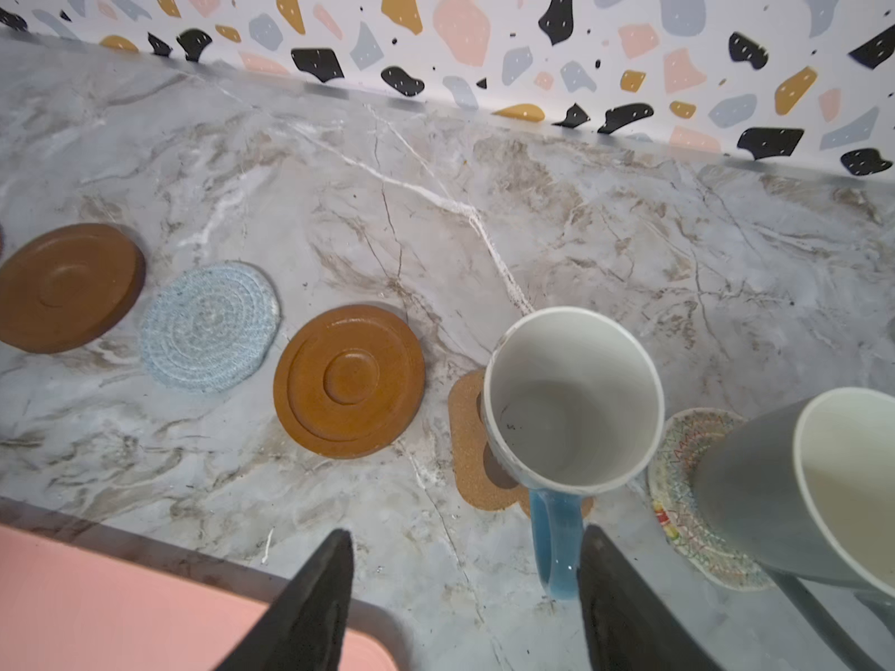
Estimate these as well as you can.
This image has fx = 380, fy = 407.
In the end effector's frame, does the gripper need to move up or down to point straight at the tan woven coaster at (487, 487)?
down
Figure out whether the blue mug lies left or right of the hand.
right
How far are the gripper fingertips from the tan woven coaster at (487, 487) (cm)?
16.5 cm
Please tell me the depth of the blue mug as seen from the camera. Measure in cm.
21.7 cm
